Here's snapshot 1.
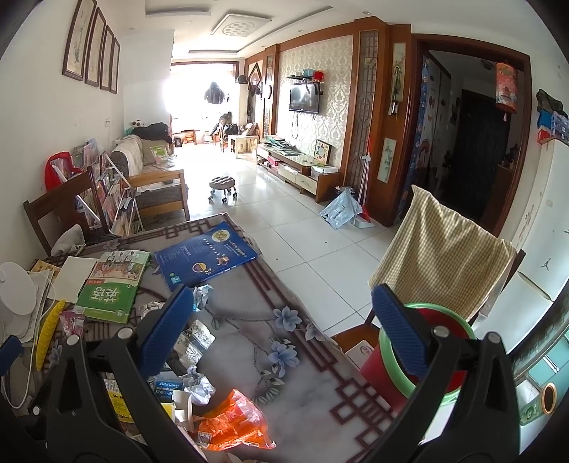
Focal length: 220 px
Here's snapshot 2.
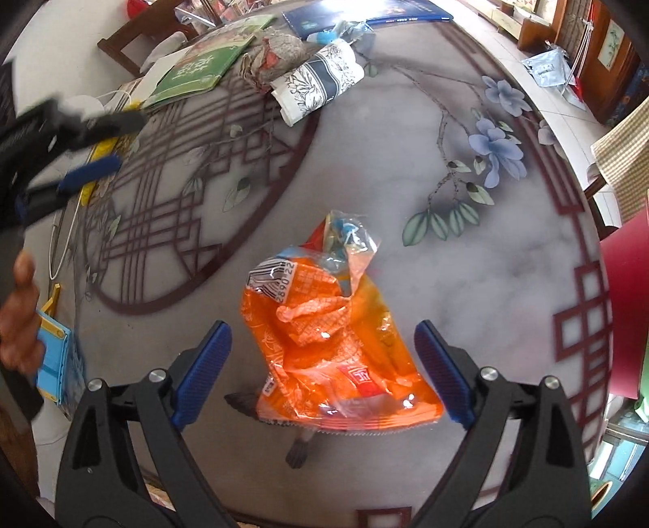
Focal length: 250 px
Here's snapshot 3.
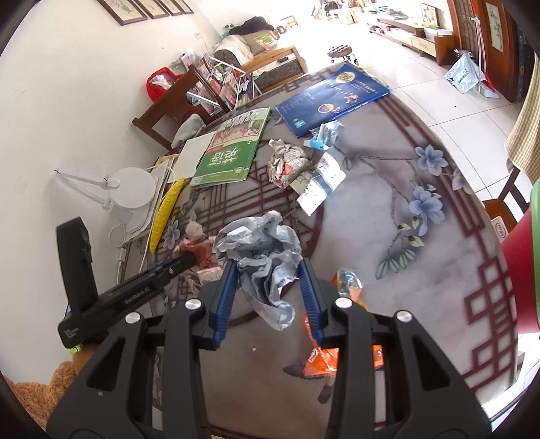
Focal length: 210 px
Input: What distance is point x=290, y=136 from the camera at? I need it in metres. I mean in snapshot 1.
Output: Estimated at 3.59 metres.
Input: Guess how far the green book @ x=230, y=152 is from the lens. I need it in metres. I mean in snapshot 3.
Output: Estimated at 0.50 metres.
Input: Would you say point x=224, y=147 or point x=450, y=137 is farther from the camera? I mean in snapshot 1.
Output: Point x=224, y=147.
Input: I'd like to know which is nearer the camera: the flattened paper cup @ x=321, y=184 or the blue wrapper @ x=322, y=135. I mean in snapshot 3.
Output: the flattened paper cup
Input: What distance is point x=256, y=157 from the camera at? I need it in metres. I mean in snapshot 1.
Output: 4.07 metres or so.
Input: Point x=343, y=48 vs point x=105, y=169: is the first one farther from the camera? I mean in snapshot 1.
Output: Yes
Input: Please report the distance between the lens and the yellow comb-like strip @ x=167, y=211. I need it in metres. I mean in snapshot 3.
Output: It's 0.51 metres away.
